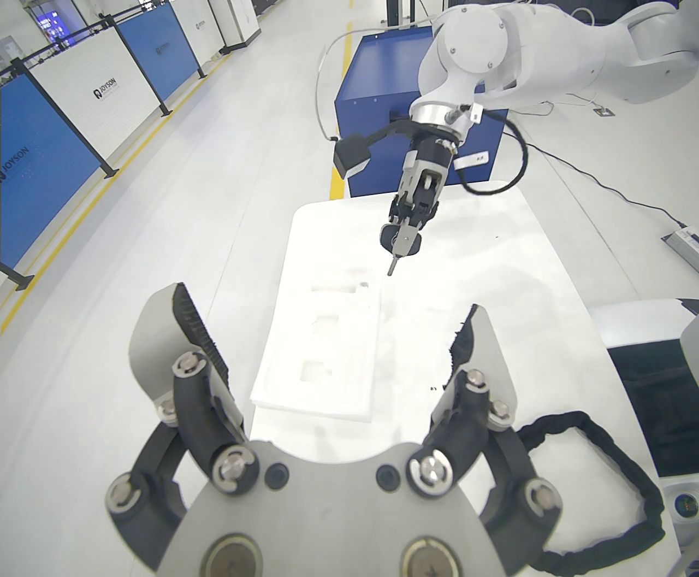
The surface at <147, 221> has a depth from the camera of 2.03 m.
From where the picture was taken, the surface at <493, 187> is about 0.66 m away.
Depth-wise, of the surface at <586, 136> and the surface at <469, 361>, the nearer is the surface at <469, 361>.
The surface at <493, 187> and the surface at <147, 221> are 2.36 m apart.
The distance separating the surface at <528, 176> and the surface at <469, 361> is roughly 1.98 m.
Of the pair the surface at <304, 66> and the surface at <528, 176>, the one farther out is the surface at <304, 66>.
